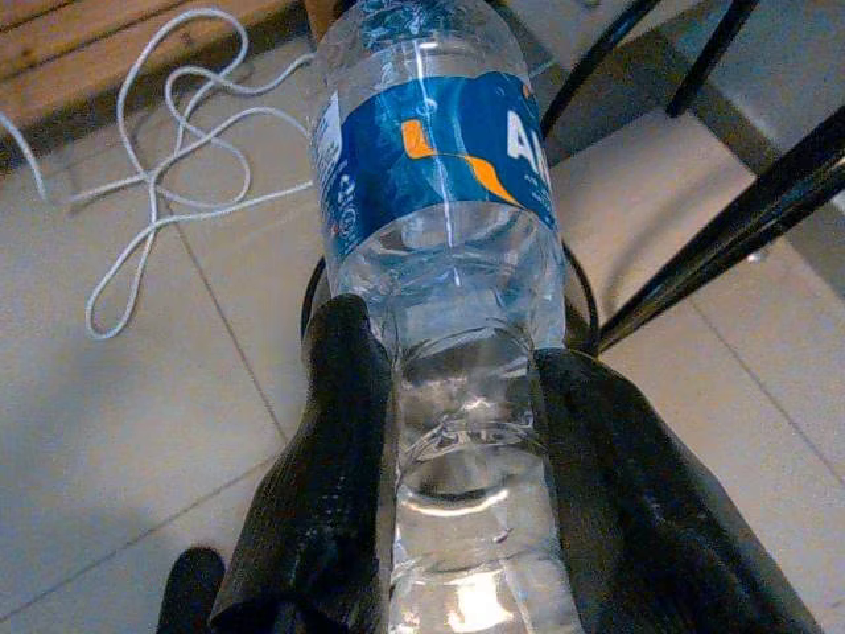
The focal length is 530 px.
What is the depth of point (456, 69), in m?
0.120
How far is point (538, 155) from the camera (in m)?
0.128
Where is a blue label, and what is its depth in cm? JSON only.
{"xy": [436, 139], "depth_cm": 11.1}
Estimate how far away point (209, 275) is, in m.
0.736
